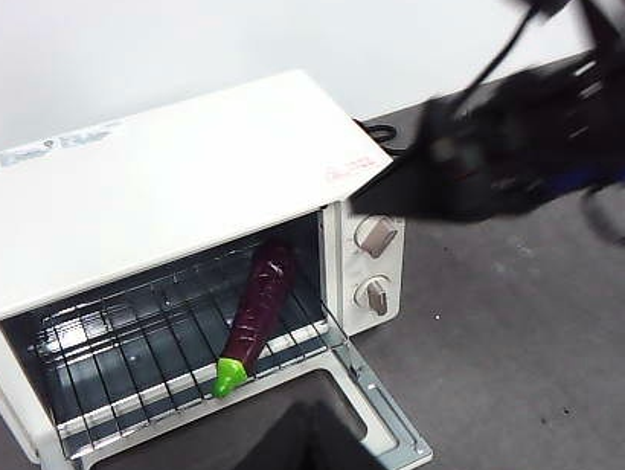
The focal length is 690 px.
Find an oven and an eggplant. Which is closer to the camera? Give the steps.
Oven: pixel (98, 244), depth: about 51.6 cm
Eggplant: pixel (273, 260), depth: about 61.2 cm
Comparison: 51.6 < 61.2
Answer: oven
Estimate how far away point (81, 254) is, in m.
0.51
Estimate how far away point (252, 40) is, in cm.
86.0
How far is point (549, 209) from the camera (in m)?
0.84
